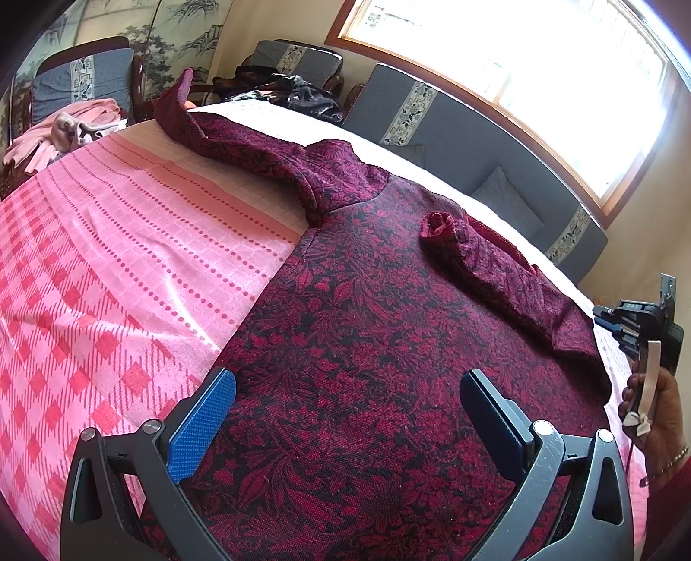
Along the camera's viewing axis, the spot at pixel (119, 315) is 10.6 centimeters out.
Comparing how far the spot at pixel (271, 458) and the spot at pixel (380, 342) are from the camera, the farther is the spot at pixel (380, 342).
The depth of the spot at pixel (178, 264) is 14.4 centimeters.
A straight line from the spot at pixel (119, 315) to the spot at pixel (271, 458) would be 11.0 centimeters long.
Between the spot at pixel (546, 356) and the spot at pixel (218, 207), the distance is 34.6 centimeters.
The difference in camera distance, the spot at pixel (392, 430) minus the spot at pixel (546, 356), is -11.0 centimeters.
